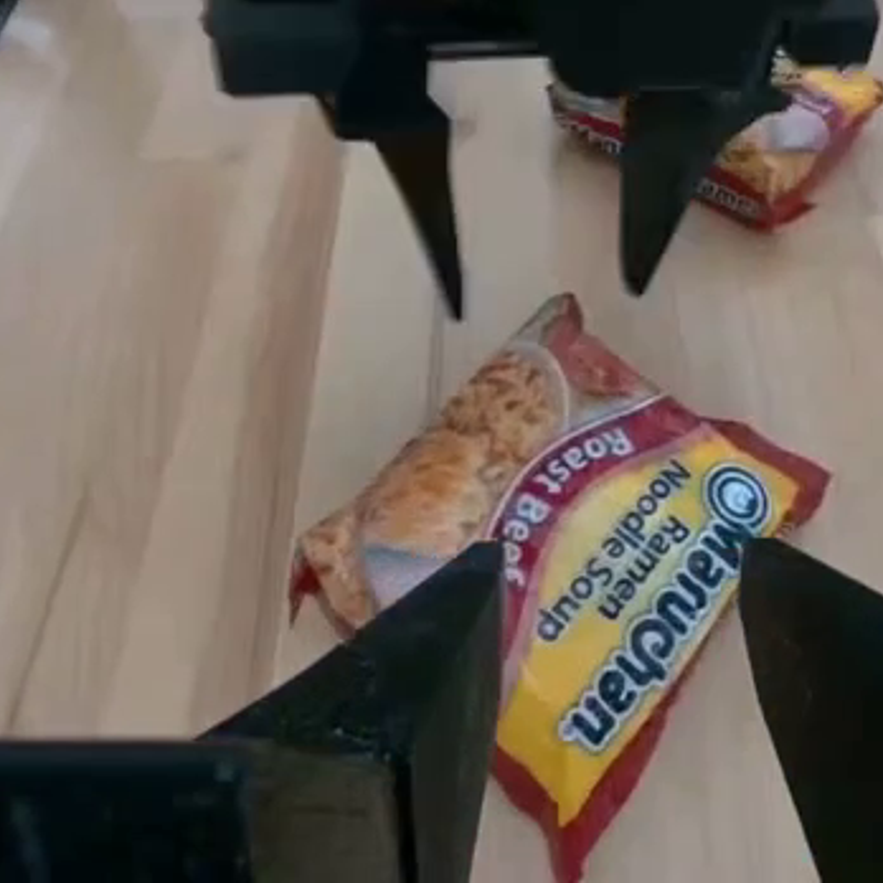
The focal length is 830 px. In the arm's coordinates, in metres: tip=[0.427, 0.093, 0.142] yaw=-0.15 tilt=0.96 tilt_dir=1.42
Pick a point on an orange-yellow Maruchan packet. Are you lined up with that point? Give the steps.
Orange-yellow Maruchan packet: pixel (569, 465)
Spot straight below the gripper: (587, 766)
Offset right in the image ~ -0.003 m
Offset up in the image ~ 0.079 m
Image right, in the arm's axes = (cos(yaw), sin(yaw)) = (cos(-0.15), sin(-0.15)) = (0.989, -0.149)
Image up, in the arm's axes = (-sin(yaw), cos(yaw)) = (0.149, 0.989)
Move = offset right * image right + offset up * image up = -0.003 * (0.989, -0.149) + 0.079 * (0.149, 0.989) = (0.009, 0.079) m
New position = tip + move = (0.427, 0.093) + (0.009, 0.079) = (0.436, 0.172) m
Distance to move = sqrt(0.009**2 + 0.079**2) = 0.080 m
Lined up (within 0.02 m)? 0.080 >= 0.02, so no
